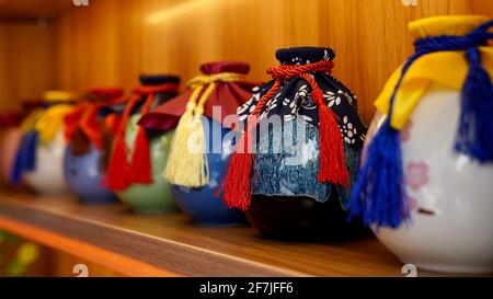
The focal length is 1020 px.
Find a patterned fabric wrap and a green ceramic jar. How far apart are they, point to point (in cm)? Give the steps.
Patterned fabric wrap: pixel (305, 118), depth ≈ 76.5 cm
Green ceramic jar: pixel (158, 163), depth ≈ 96.1 cm
Difference across the image ≈ 13.3 cm
Depth difference = 96.1 − 76.5 = 19.6 cm
Total distance = √(difference across the image² + depth difference²) = √(13.3² + 19.6²) = 23.7 cm
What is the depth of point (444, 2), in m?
0.775
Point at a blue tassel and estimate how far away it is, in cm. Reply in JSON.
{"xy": [380, 183], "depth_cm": 66.8}
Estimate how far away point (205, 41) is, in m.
1.086
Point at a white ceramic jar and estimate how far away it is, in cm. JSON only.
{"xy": [48, 169], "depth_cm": 122.8}
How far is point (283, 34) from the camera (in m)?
0.950
